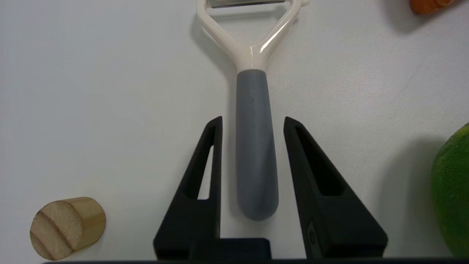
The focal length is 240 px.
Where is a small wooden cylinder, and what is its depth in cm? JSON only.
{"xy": [67, 227], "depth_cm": 13.3}
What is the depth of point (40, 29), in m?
0.179
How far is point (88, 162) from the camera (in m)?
0.160
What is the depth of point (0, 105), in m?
0.172
